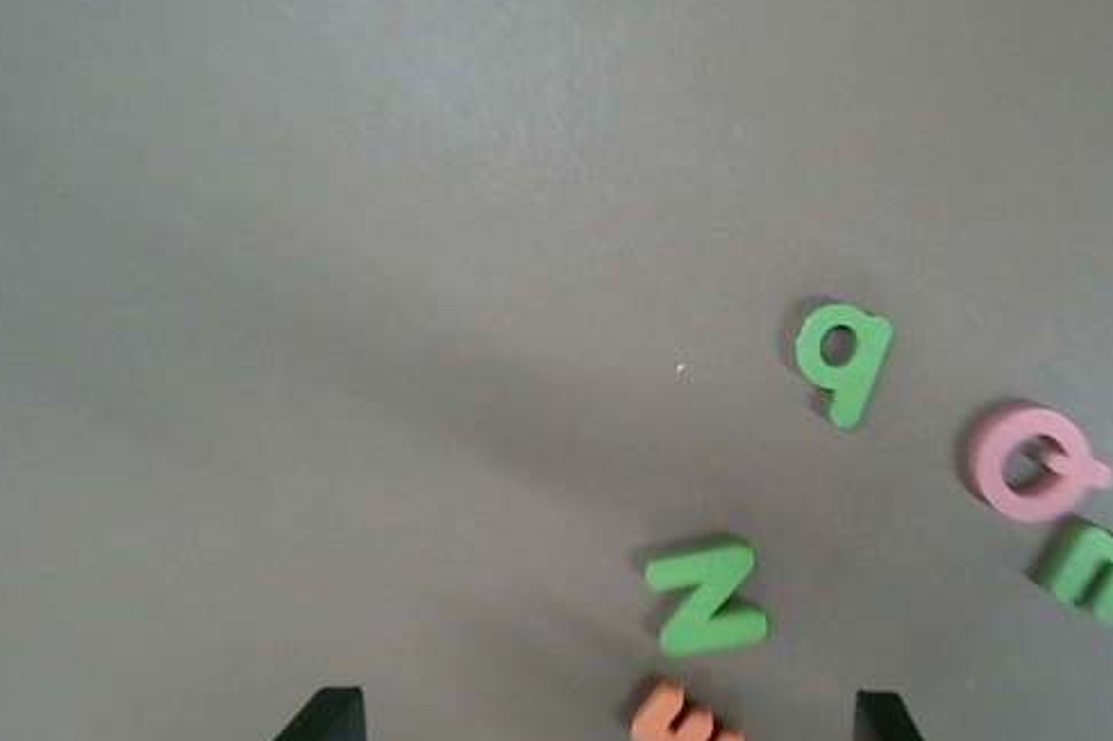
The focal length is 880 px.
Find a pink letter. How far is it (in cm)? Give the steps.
Pixel: (1077, 471)
Edges: (1003, 412), (1065, 513)
Size in pixels = √((1065 - 1003)² + (513 - 412)²) = 119 px
True size ≈ 3.5 cm
Distance from the camera = focal length × true size / size in pixels = 880 × 3.5 / 119 = 25.9 cm
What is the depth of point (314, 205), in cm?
24.5
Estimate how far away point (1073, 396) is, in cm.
25.3
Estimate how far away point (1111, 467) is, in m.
0.256
